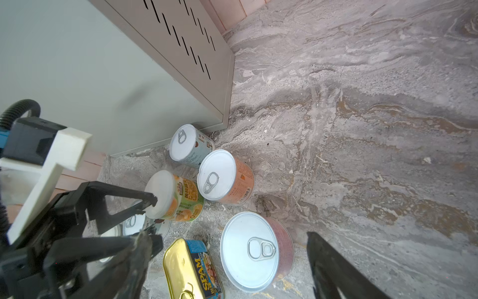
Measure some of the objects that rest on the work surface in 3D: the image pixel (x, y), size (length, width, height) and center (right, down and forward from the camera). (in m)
1. large pink tin can: [257, 251], [0.074, 0.072, 0.062], [0.027, 0.117, 0.216] m
2. orange tin can: [222, 178], [0.074, 0.071, 0.062], [-0.017, 0.047, 0.278] m

